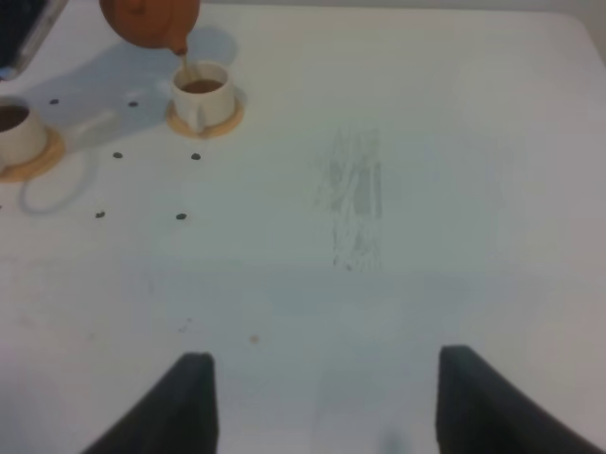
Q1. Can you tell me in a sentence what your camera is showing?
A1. Liquid is being poured from a reddish-brown vessel into a white cup on a round tan coaster, with another white cup on a coaster nearby on a pale table.

Q2. Tell me the distance from the camera to the spot at pixel (435, 30). Report lengths in meters. Just the number.
A2. 0.653

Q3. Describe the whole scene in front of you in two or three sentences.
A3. A pale, mostly empty table fills the view, with two white cups of dark liquid on round tan coasters toward the upper left. A reddish-brown vessel is tipped over one of the cups, pouring into it, and a dark object reaches in from the upper left corner. A few dark drops are scattered on the table, and two blurry dark gripper fingers show at the bottom edge.

Q4. For this image, determine the depth of the spot at pixel (30, 240). Report lengths in meters. Just the number.
A4. 0.454

Q5. what is distance of the white teacup at (201, 104) to the camera
Report lengths in meters. Just the number.
A5. 0.509

